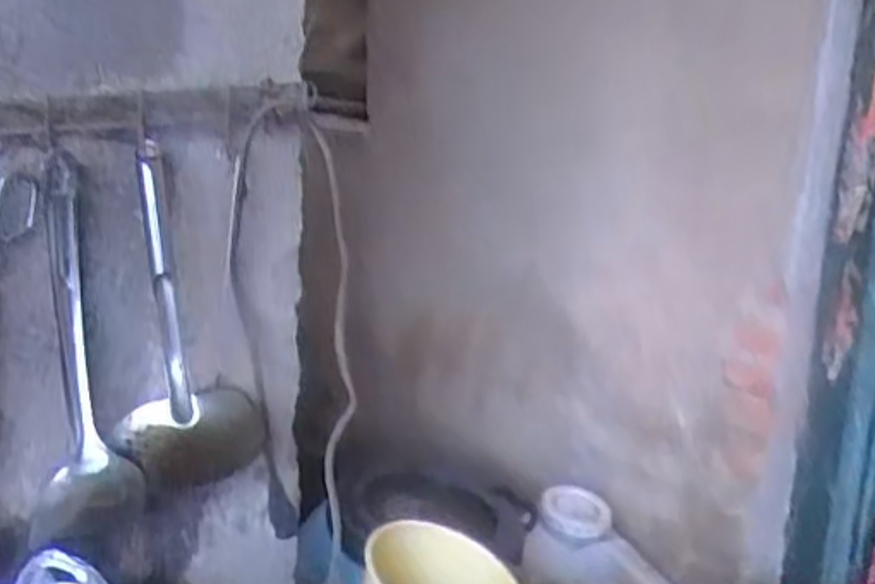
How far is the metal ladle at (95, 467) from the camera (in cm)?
85.7
